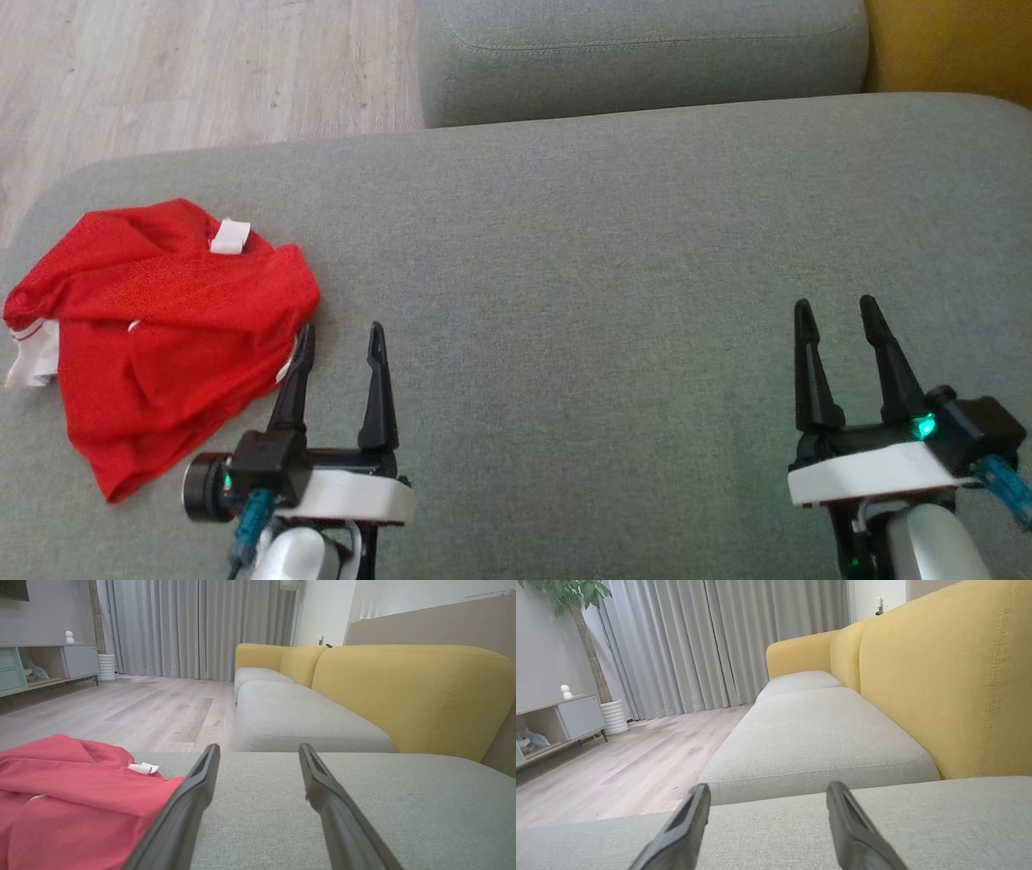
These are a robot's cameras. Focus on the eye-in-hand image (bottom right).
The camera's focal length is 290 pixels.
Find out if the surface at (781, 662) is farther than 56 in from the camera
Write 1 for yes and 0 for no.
1
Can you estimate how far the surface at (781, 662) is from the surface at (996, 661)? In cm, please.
about 253.2 cm
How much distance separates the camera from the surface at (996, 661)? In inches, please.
about 19.4 in
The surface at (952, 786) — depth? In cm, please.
about 41.1 cm
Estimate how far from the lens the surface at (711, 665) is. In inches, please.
about 145.3 in
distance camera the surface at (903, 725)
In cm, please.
about 86.7 cm
